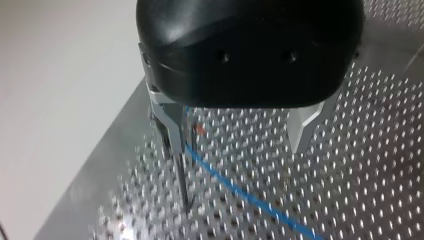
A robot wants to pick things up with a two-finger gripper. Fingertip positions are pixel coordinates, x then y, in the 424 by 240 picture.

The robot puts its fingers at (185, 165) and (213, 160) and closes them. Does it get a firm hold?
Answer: No

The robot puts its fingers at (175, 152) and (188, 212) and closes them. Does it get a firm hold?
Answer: No

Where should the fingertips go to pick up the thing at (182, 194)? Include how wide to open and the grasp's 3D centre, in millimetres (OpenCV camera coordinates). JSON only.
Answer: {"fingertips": [[166, 176], [195, 172]], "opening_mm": 35, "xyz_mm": [-40, 57, 362]}

